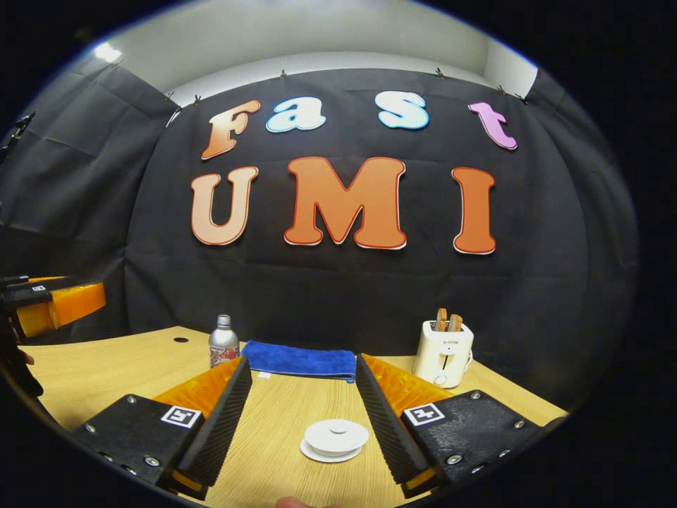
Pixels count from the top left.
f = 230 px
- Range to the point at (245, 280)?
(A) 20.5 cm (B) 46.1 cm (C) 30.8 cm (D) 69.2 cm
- D
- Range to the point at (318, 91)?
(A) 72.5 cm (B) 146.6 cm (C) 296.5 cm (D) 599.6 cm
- A
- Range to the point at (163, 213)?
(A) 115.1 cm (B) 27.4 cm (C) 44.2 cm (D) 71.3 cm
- D
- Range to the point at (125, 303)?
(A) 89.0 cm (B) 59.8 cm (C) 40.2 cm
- B
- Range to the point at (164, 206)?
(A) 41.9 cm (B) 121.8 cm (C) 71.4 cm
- C
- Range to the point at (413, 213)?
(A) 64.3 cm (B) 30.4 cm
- A
